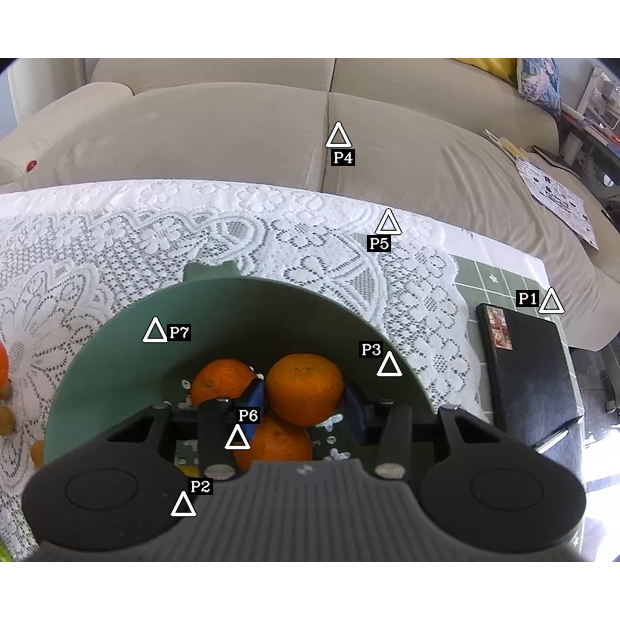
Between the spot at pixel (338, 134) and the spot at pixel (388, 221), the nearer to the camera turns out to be the spot at pixel (388, 221).
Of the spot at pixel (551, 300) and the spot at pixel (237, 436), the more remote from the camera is the spot at pixel (551, 300).
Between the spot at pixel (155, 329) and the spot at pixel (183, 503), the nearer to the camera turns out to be the spot at pixel (183, 503).
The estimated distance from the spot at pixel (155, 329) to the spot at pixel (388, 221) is 29.1 cm.
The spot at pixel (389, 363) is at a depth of 14.5 cm.
